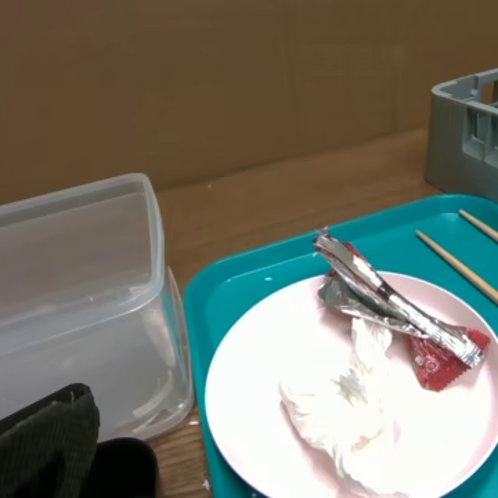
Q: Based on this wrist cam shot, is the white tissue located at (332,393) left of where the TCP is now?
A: No.
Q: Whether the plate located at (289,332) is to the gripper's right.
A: No.
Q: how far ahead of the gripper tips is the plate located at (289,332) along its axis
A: About 19.8 cm.
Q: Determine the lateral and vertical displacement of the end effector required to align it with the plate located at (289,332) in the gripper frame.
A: Left 1.7 cm, down 12.6 cm.
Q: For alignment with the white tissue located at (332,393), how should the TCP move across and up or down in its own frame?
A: Right 1.2 cm, down 13.5 cm.
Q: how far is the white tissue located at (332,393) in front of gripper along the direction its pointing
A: About 14.5 cm.
